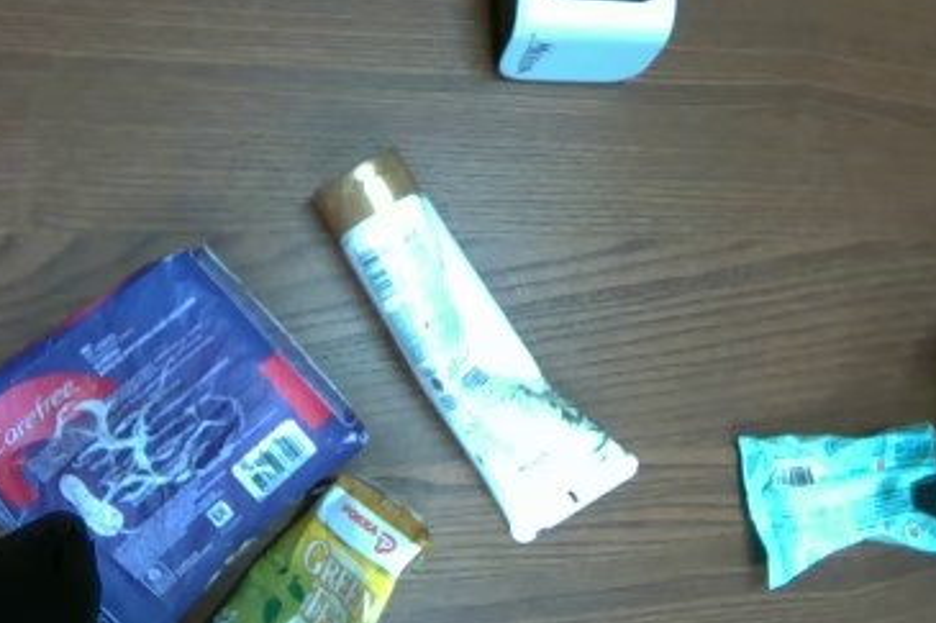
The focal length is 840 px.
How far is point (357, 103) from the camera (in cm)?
45.1
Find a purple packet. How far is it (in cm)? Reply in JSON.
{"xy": [160, 421], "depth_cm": 34.8}
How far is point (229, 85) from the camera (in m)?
0.43
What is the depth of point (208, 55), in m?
0.43
